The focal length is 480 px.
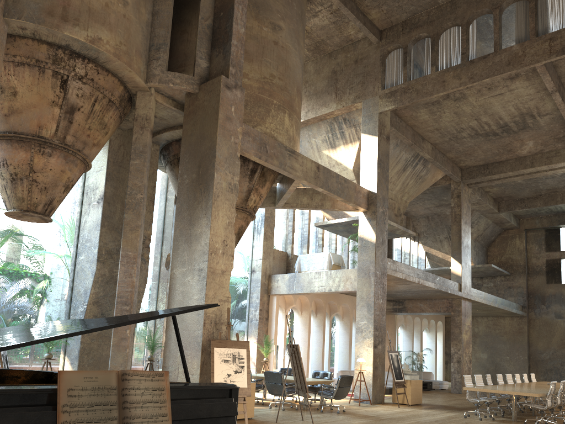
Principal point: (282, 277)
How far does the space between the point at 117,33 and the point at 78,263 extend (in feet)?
17.0

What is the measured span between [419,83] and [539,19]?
3288mm

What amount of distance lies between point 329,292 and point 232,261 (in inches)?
282

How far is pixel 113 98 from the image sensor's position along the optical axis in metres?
9.29

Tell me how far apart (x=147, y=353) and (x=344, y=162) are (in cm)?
2860

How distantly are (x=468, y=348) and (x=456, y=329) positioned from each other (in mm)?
1061

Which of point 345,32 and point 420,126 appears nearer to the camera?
point 345,32

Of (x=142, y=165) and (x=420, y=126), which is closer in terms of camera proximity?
(x=142, y=165)

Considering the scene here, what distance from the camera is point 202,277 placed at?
341 inches

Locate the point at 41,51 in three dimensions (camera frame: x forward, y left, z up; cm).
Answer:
(818, 407, 382)

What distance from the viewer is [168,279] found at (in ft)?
47.8

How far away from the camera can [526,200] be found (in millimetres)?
23888

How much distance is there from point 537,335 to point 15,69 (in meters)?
26.7

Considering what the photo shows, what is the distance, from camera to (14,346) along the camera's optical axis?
1.50 meters

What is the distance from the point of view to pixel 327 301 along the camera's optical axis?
64.6 feet

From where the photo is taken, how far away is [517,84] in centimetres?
1407

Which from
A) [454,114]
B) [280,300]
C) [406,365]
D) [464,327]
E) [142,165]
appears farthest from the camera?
[406,365]

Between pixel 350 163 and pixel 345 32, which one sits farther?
pixel 350 163

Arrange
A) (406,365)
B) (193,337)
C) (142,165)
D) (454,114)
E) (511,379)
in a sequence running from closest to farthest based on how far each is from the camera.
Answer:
(193,337)
(142,165)
(511,379)
(454,114)
(406,365)

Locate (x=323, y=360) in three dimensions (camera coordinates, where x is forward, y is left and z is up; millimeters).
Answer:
(19260, -1633, -3302)

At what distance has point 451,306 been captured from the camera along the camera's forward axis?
2005cm

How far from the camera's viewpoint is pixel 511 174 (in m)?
19.5

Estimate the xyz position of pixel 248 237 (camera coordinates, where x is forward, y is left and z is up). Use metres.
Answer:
(64.12, 4.49, 5.35)
